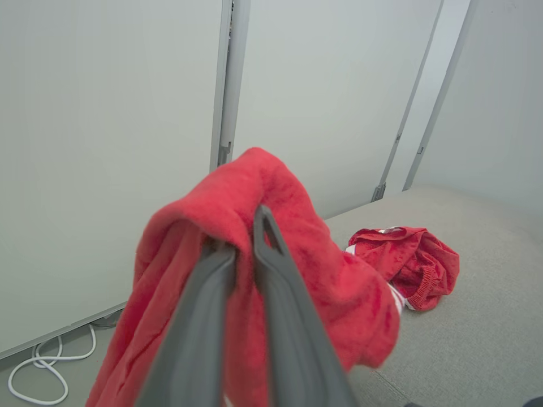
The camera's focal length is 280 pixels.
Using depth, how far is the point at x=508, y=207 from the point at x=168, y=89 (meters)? Estimated: 1.227 m.
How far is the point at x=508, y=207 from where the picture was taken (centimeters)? Looks like 105.8 cm.
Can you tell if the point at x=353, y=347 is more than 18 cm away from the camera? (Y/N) N
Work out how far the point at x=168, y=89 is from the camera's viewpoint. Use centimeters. The point at x=168, y=89 sits about 58.7 cm away.
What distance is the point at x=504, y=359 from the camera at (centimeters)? Approximately 42.0 cm.
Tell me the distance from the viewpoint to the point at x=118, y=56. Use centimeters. The point at x=118, y=56 sits about 49.2 cm away.
